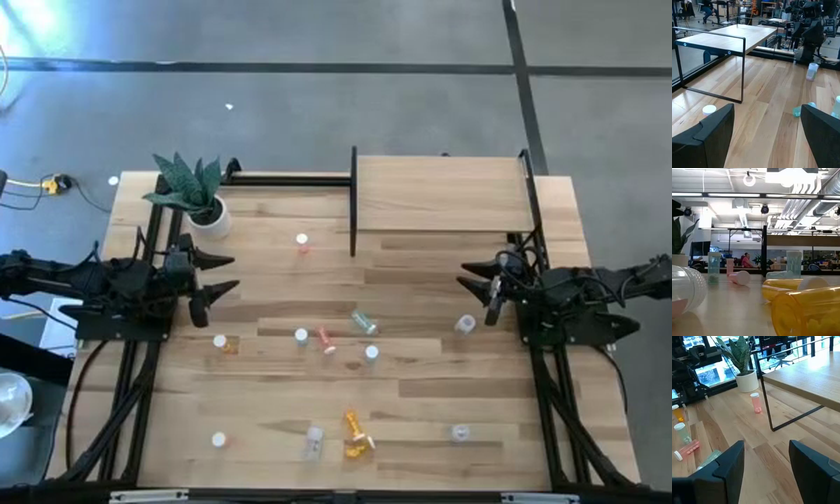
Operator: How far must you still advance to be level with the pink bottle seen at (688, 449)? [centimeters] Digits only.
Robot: 23.6
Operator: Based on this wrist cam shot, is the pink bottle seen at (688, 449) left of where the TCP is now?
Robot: Yes
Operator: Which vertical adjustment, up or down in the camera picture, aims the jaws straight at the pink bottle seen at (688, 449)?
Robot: down
